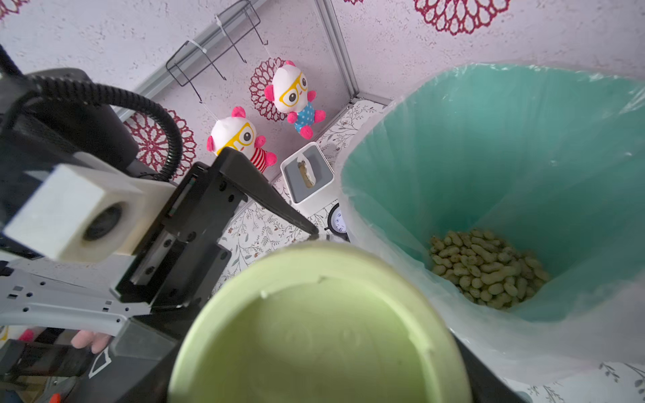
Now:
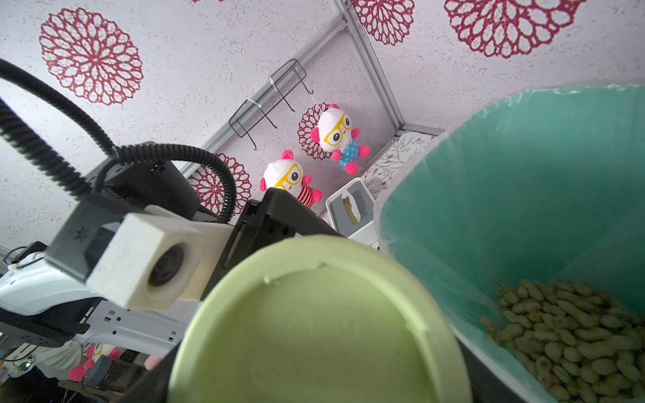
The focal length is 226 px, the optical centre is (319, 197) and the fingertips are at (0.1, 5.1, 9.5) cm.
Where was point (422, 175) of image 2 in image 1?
[379, 135]
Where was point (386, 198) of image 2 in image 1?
[347, 156]
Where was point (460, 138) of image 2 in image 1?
[413, 103]
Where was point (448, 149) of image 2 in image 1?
[403, 113]
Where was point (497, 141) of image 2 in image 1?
[443, 109]
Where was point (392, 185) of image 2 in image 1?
[351, 146]
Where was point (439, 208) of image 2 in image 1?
[391, 168]
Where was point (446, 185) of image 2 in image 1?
[399, 147]
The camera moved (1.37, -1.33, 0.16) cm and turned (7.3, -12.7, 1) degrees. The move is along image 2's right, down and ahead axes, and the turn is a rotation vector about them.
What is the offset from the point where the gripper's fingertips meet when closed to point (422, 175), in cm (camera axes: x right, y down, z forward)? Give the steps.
In image 1: (379, 135)
Lens distortion: small, but non-square pixels can throw off triangulation
Estimated depth ≈ 24.8 cm
Right of the camera = (x - centre x) × depth / focal length = (422 - 319) × 24.8 / 226 = 11.3 cm
Down from the camera = (y - centre y) × depth / focal length = (175 - 197) × 24.8 / 226 = -2.4 cm
Offset = (right, down, depth) - fingertips = (11.3, -2.4, 24.8) - (0.1, 5.1, 9.5) = (11.2, -7.5, 15.3) cm
Between the fingers? no
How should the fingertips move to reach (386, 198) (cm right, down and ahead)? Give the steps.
In image 1: (347, 156)
Lens distortion: small, but non-square pixels can throw off triangulation
Estimated depth ≈ 24.3 cm
Right of the camera = (x - centre x) × depth / focal length = (386 - 319) × 24.3 / 226 = 7.2 cm
Down from the camera = (y - centre y) × depth / focal length = (198 - 197) × 24.3 / 226 = 0.1 cm
Offset = (right, down, depth) - fingertips = (7.2, 0.1, 24.3) - (0.1, 5.1, 9.5) = (7.1, -5.0, 14.8) cm
Between the fingers? no
